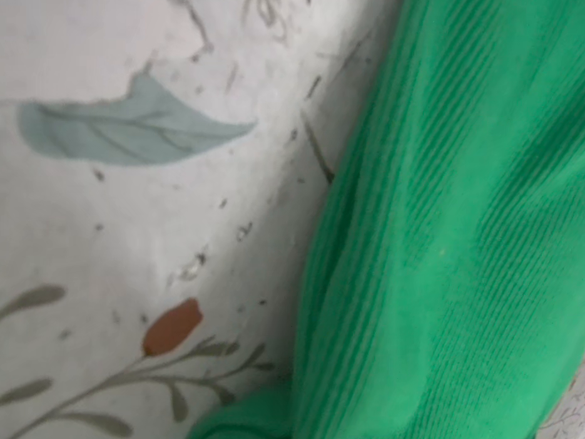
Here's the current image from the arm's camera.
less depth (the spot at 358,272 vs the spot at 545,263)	The spot at 358,272.
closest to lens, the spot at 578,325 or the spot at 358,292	The spot at 358,292.
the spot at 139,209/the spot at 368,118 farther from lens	The spot at 368,118.
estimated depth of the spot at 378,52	3.2 in.
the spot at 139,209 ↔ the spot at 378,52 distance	2.0 in.
